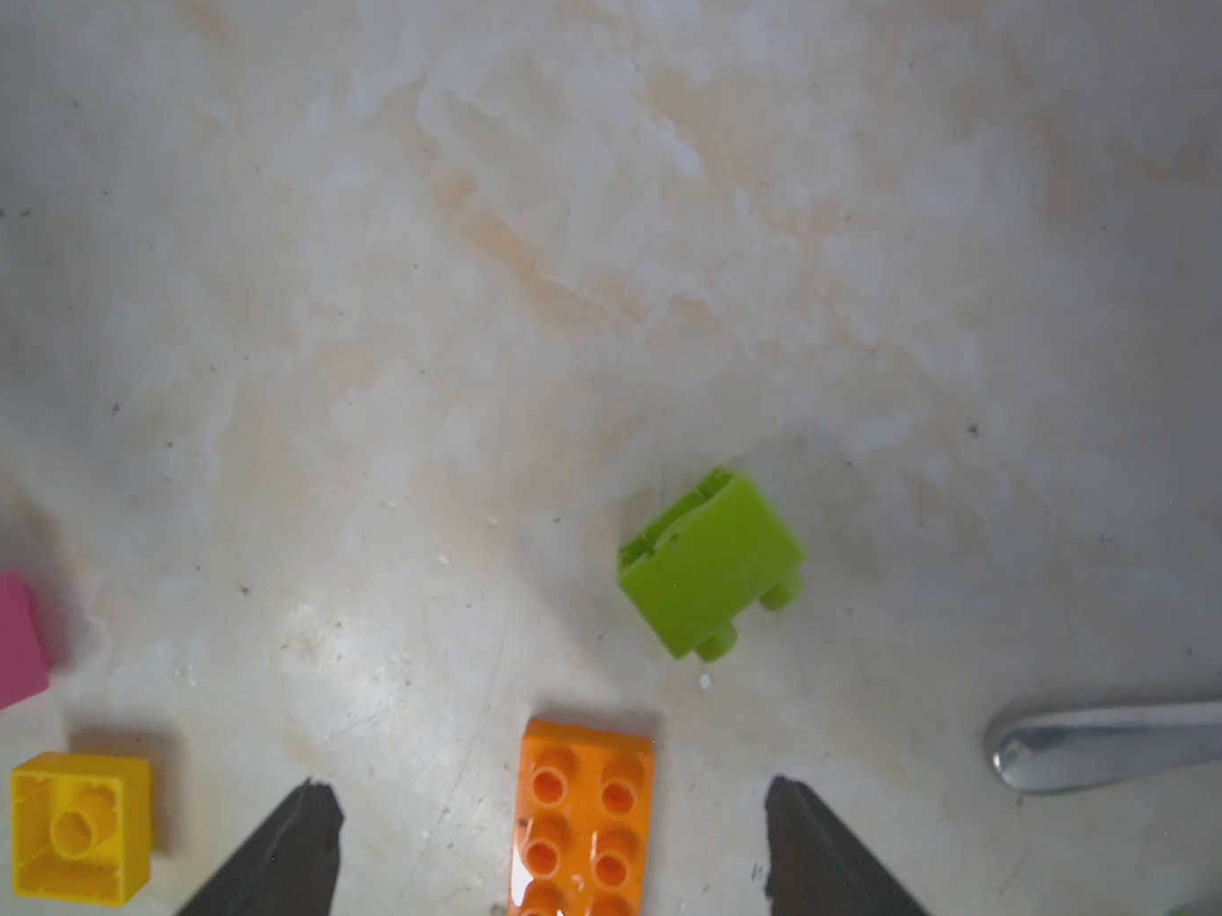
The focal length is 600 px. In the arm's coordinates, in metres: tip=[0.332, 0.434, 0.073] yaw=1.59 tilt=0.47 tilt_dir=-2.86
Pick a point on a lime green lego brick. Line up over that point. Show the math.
Lime green lego brick: at (717, 554)
Going straight down, the gripper lands at: (584, 669)
Error right in the picture ≈ 0.028 m
Error up in the picture ≈ 0.032 m
Picture right, in the arm's axes = (cos(yaw), sin(yaw)) = (cos(1.59), sin(1.59)) = (-0.019, 1.000)
Picture up, in the arm's axes = (-sin(yaw), cos(yaw)) = (-1.000, -0.019)
Move = error right · picture right + error up · picture up = 0.028 · (-0.019, 1.000) + 0.032 · (-1.000, -0.019) = (-0.033, 0.027) m
Goal = tip + move = (0.332, 0.434) + (-0.033, 0.027) = (0.299, 0.461) m
Length of the move = √((-0.033)² + 0.027²) = 0.043 m
Lined up before moving (within 0.02 m)? 0.043 ≥ 0.02, so no
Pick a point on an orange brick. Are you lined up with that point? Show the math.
Orange brick: at (586, 773)
Going straight down, the gripper lands at: (584, 669)
Error right in the picture ≈ 0.002 m
Error up in the picture ≈ -0.020 m
Picture right, in the arm's axes = (cos(yaw), sin(yaw)) = (cos(1.59), sin(1.59)) = (-0.019, 1.000)
Picture up, in the arm's axes = (-sin(yaw), cos(yaw)) = (-1.000, -0.019)
Move = error right · picture right + error up · picture up = 0.002 · (-0.019, 1.000) + (-0.020) · (-1.000, -0.019) = (0.020, 0.002) m
Goal = tip + move = (0.332, 0.434) + (0.020, 0.002) = (0.352, 0.436) m
Length of the move = √(0.020² + 0.002²) = 0.02010 m
Lined up (within 0.02 m)? 0.02010 ≥ 0.02, so no
